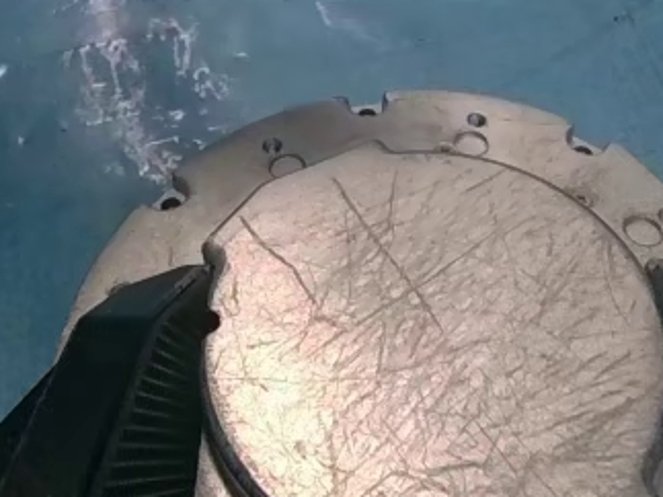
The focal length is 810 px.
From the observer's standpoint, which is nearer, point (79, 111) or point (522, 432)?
point (522, 432)

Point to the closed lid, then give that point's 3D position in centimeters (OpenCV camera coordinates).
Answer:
(432,362), at (1.1, 1.3, 9.1)

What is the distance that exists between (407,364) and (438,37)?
4.96 inches

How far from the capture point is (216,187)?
11.4cm

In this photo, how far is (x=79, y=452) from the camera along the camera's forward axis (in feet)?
0.22

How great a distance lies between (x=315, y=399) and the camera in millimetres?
90

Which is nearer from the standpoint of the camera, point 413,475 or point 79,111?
point 413,475

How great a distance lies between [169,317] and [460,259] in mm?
35

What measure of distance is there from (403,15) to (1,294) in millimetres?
116

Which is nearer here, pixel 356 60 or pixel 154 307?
pixel 154 307

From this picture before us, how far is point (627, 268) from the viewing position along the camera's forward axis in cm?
9.8

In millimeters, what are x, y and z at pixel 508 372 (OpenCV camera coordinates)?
(20, 14, 90)

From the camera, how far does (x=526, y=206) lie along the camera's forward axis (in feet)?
0.34

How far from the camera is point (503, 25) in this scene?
0.20 meters

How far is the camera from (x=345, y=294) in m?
0.10

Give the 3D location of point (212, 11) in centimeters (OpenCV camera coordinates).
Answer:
(-3.0, -6.0, 20.2)

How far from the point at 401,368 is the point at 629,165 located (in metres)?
0.05

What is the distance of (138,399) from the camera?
75mm
